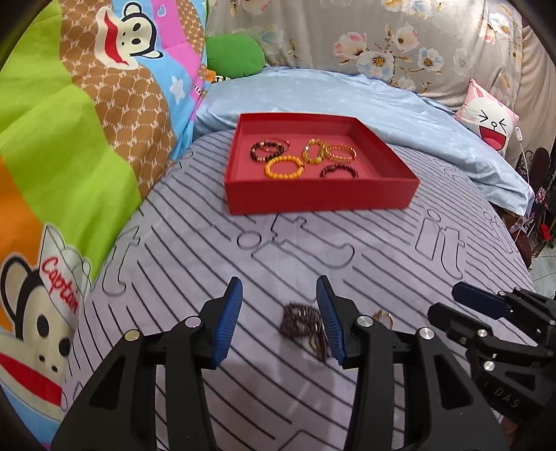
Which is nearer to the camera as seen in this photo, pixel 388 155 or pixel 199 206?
pixel 199 206

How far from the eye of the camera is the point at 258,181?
213 mm

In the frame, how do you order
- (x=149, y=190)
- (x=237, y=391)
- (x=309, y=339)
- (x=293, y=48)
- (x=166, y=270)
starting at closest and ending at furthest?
(x=237, y=391) → (x=309, y=339) → (x=166, y=270) → (x=149, y=190) → (x=293, y=48)

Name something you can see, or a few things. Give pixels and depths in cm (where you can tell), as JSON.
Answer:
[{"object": "red tray", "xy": [323, 199], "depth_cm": 23.9}, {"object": "bright cartoon monkey quilt", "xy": [87, 121]}, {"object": "small gold ring", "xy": [382, 317]}, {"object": "green cushion", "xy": [232, 56], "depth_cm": 72.5}, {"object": "light blue pillow", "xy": [347, 93], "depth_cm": 63.0}, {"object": "pink rabbit cushion", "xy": [490, 121]}]

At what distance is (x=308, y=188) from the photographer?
22.4 centimetres

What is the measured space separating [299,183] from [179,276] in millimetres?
153

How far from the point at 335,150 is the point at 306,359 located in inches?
13.54

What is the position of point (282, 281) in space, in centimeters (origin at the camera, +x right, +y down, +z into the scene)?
(0.4, 5.1, 19.0)

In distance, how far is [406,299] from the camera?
6.86 inches

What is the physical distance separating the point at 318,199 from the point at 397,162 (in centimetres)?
15.2

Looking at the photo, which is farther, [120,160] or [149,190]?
[149,190]

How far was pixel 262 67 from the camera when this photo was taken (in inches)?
33.76

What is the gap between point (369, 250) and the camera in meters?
0.21

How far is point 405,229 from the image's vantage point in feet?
0.78

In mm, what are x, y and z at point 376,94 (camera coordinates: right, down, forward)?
(430, -574, 732)

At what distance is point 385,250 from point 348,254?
0.05 meters

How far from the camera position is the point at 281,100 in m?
0.48

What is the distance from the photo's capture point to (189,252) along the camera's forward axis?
0.681 feet
